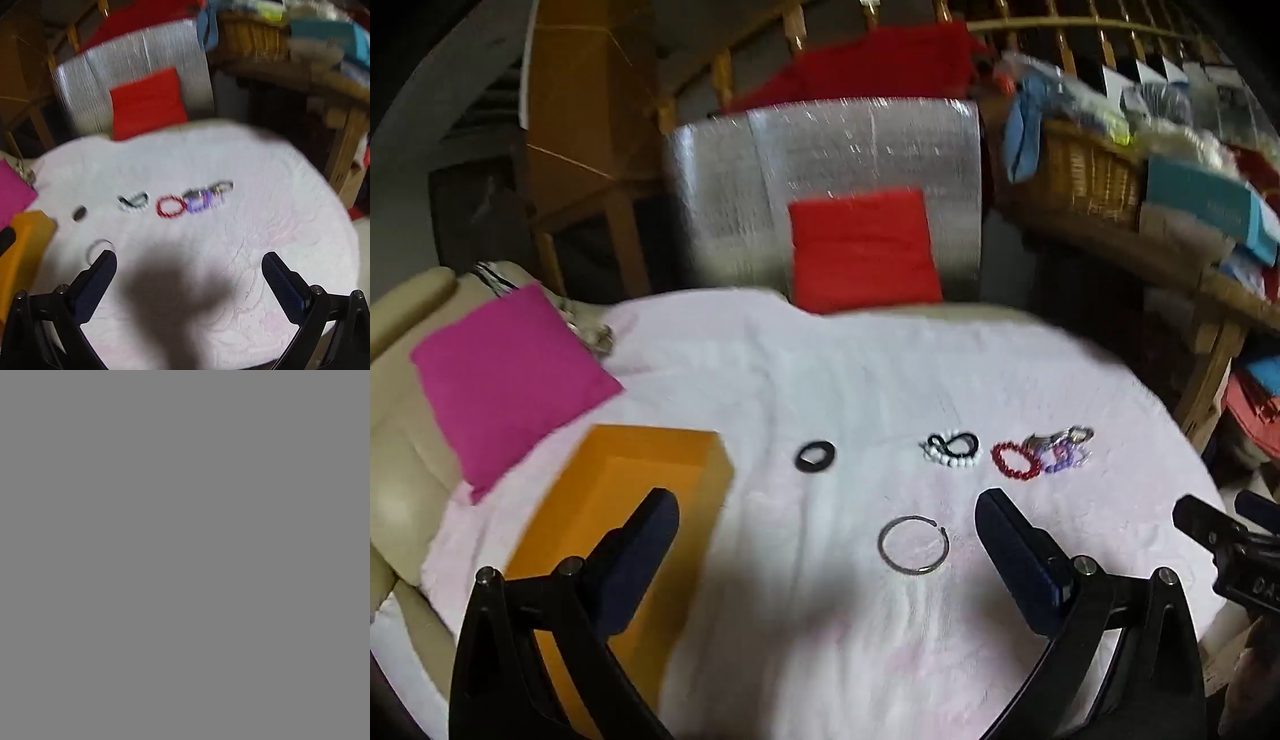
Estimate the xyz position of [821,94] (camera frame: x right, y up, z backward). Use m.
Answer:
(-0.008, 0.877, -0.761)

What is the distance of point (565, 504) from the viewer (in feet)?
1.036

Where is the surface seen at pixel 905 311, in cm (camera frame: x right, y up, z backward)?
(19.9, 19.3, -82.2)

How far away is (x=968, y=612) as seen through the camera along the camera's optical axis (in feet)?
0.733

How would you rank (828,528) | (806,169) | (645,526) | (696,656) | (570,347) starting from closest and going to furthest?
(645,526)
(696,656)
(828,528)
(570,347)
(806,169)

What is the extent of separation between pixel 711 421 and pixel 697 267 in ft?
2.714

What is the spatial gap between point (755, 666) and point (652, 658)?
8.2cm

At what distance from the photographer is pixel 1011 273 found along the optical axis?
1.034m

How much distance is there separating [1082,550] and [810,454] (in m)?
0.316

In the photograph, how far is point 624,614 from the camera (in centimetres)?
6.3

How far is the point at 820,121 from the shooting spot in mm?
814

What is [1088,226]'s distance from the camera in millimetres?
493

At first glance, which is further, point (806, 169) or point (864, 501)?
point (806, 169)

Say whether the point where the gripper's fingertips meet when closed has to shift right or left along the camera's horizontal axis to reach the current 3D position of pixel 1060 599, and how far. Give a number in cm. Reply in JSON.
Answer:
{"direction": "right", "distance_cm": 5.3}

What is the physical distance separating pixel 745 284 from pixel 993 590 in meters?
1.126

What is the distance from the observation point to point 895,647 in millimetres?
211

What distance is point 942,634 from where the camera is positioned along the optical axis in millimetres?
213

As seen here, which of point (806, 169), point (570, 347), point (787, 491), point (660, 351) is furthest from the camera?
point (806, 169)

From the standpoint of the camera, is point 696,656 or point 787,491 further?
point 787,491

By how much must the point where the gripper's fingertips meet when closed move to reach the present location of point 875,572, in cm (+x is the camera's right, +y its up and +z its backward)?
(4.4, -12.1, -13.8)

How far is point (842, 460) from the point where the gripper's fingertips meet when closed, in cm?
25.7

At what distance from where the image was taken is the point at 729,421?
47.3 cm

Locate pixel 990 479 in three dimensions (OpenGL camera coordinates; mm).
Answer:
(178, -95, -334)

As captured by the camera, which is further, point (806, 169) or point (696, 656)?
point (806, 169)

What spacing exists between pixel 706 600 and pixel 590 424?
42.2cm

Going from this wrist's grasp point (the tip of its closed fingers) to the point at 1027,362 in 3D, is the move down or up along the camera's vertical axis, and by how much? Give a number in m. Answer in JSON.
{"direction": "up", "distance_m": 0.082}

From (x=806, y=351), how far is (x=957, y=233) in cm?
72.4
